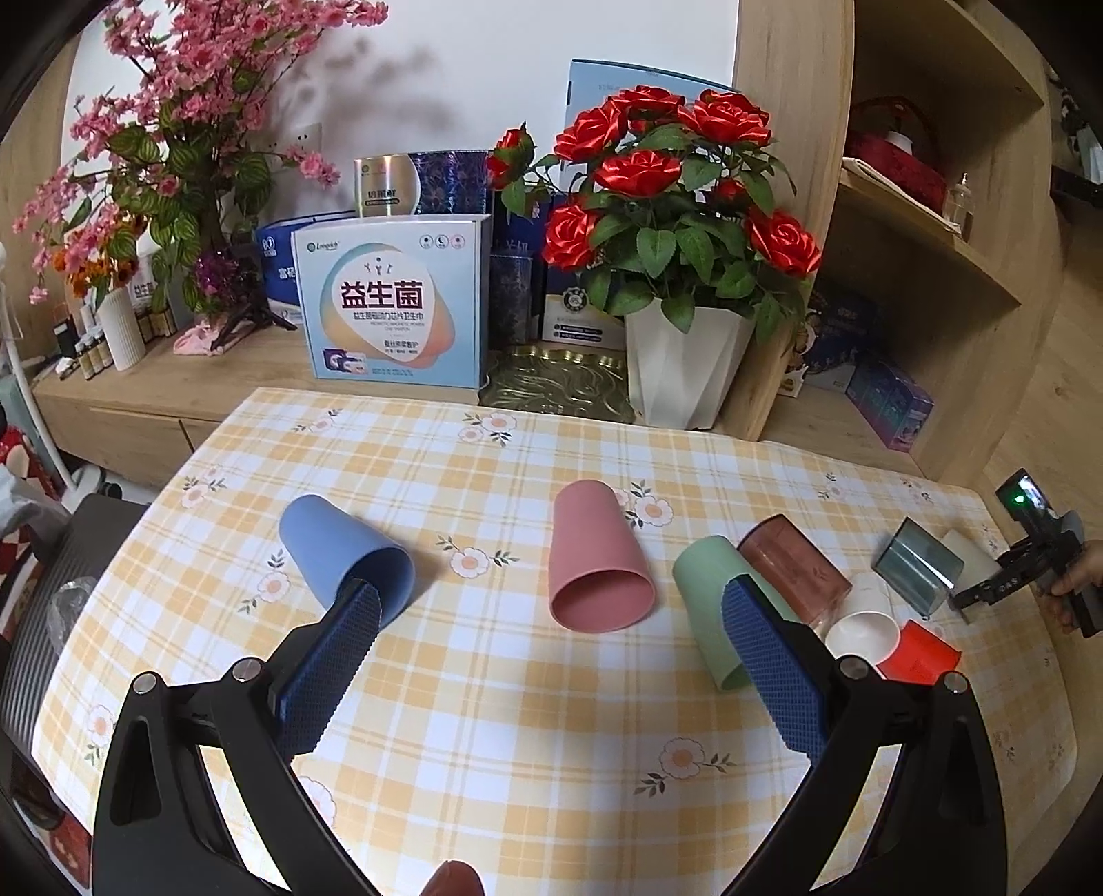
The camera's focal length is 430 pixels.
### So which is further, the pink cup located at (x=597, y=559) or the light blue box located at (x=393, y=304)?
The light blue box is the farther one.

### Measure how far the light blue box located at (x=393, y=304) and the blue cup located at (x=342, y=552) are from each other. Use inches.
Around 15.0 inches.

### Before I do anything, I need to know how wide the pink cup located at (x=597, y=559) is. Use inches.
Just about 2.5 inches.

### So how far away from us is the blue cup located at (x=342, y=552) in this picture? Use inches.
Looks like 9.4 inches.

